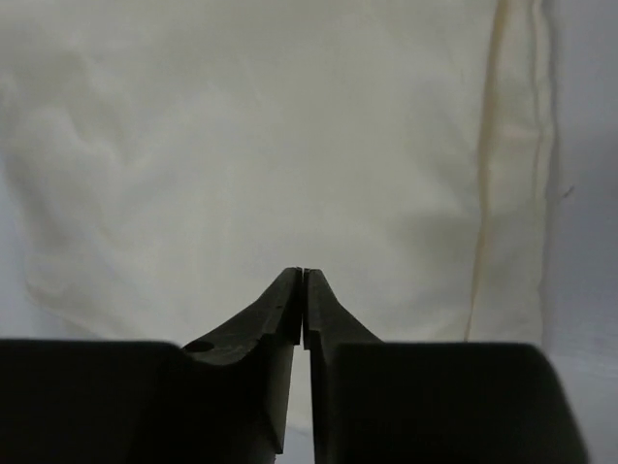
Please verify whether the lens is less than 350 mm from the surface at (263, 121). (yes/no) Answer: yes
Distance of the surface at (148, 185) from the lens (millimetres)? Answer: 296 mm
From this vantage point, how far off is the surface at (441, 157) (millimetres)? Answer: 186 mm
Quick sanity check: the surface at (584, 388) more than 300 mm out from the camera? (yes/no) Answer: no
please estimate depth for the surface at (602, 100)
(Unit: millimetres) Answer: 150 mm
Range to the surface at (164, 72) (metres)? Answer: 0.259 m
